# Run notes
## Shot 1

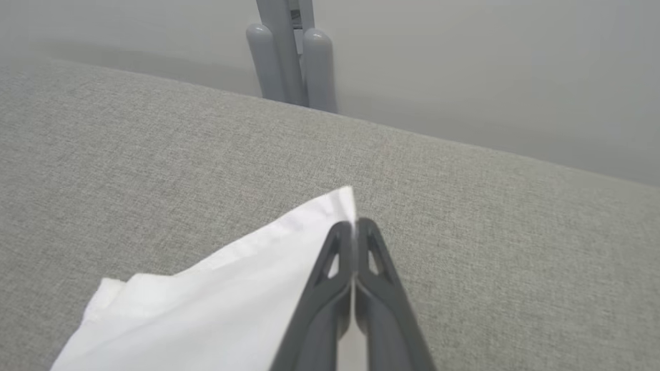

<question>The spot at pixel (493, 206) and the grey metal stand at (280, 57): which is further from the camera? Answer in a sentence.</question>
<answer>Between the spot at pixel (493, 206) and the grey metal stand at (280, 57), the object deeper in the scene is the grey metal stand at (280, 57).</answer>
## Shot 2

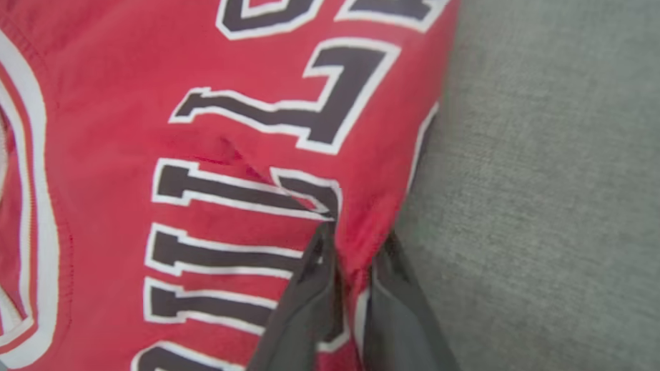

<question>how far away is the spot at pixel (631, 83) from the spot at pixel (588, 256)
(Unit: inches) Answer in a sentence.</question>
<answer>The distance of the spot at pixel (588, 256) from the spot at pixel (631, 83) is about 1.9 in.</answer>
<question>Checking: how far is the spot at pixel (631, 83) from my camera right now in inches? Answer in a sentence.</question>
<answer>The image puts the spot at pixel (631, 83) at a depth of 3.6 in.</answer>
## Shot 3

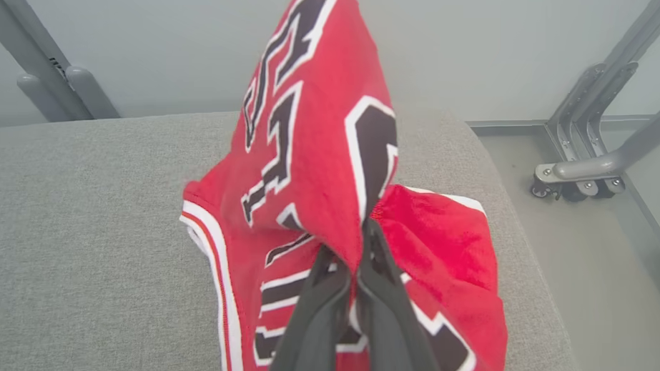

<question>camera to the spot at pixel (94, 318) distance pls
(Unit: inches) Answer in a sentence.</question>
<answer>By my estimate, the spot at pixel (94, 318) is 10.6 in from the camera.</answer>
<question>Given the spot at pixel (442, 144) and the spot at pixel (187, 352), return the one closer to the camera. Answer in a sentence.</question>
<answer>Checking the spot at pixel (442, 144) against the spot at pixel (187, 352), the one with less depth is the spot at pixel (187, 352).</answer>
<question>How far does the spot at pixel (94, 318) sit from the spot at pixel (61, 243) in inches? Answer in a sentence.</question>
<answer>Going straight from the spot at pixel (61, 243) to the spot at pixel (94, 318) covers 3.2 in.</answer>
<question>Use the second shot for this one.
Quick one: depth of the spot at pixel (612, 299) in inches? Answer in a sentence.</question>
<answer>The image puts the spot at pixel (612, 299) at a depth of 3.3 in.</answer>
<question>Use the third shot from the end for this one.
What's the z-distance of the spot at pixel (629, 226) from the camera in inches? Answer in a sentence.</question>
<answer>From the lens, the spot at pixel (629, 226) is about 7.0 in away.</answer>
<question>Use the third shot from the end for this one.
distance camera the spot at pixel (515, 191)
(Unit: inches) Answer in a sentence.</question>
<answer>From where the picture was taken, the spot at pixel (515, 191) is about 7.6 in away.</answer>
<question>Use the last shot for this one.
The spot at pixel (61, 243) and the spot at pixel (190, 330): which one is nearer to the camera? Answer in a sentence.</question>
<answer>Of the spot at pixel (61, 243) and the spot at pixel (190, 330), the camera is closer to the spot at pixel (190, 330).</answer>
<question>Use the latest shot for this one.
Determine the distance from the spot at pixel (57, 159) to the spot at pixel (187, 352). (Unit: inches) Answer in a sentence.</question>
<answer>Going straight from the spot at pixel (57, 159) to the spot at pixel (187, 352) covers 9.9 in.</answer>
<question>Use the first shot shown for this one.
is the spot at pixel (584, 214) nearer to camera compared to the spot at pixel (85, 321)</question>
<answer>nope</answer>
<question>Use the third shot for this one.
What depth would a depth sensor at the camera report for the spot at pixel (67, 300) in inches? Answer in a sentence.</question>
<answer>From the lens, the spot at pixel (67, 300) is about 10.9 in away.</answer>
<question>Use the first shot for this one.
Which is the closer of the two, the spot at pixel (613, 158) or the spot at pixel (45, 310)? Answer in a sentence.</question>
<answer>Out of the spot at pixel (613, 158) and the spot at pixel (45, 310), closest to the camera is the spot at pixel (45, 310).</answer>
